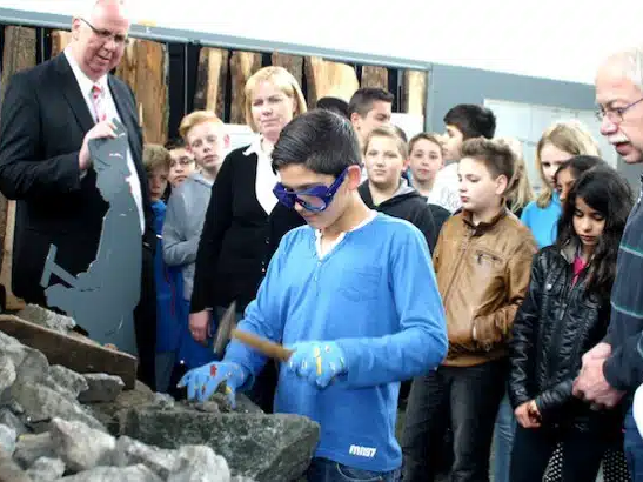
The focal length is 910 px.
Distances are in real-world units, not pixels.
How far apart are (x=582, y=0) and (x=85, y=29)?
7.28 metres

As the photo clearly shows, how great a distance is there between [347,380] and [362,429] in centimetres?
24

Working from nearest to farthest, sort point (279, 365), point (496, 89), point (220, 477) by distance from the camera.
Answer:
point (220, 477), point (279, 365), point (496, 89)

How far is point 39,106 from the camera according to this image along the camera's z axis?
3.58m

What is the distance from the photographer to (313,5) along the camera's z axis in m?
7.55

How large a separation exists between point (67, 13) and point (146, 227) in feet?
7.72

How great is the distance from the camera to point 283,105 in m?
3.72

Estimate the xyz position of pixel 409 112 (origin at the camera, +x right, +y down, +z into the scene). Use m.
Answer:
(0.71, -1.04, 7.35)

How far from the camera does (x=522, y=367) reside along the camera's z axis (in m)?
3.40

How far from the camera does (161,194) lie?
528 cm

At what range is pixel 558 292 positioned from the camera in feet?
10.9

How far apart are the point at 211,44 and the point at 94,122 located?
2722 mm

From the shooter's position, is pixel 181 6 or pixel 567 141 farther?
pixel 181 6

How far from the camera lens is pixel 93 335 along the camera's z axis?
3.42 m

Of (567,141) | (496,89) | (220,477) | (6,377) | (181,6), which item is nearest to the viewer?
(220,477)

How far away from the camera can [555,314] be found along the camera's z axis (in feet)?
10.8

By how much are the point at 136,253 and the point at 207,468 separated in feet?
6.76

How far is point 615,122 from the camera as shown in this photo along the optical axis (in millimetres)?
2428

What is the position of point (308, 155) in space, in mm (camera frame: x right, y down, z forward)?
(-34, -222, 2367)

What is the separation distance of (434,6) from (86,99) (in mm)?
5475

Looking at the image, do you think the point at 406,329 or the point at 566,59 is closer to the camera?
the point at 406,329

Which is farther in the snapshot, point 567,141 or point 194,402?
point 567,141

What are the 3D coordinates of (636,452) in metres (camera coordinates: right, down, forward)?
(0.84, 0.56, 2.43)
